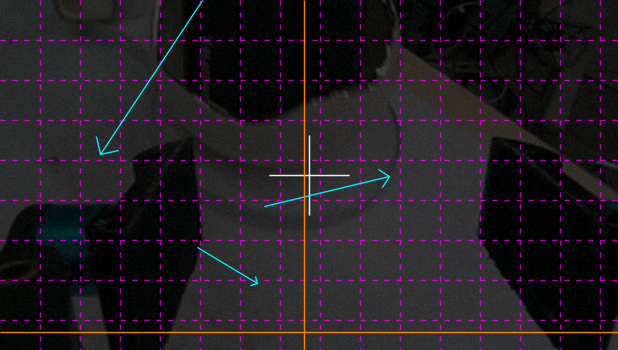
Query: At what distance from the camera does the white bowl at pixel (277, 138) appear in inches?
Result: 9.1 in.
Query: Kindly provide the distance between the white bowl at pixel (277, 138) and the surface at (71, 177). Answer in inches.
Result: 5.0 in.
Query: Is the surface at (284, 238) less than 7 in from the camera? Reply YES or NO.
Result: NO.
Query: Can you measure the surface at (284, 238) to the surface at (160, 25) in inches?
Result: 5.2 in.
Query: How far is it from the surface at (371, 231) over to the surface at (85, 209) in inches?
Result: 8.7 in.
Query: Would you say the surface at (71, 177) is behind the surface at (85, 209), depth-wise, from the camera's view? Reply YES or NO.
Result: YES.
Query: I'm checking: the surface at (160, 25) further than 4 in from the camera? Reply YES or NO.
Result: YES.
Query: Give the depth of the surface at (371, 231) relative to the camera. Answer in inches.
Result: 11.5 in.
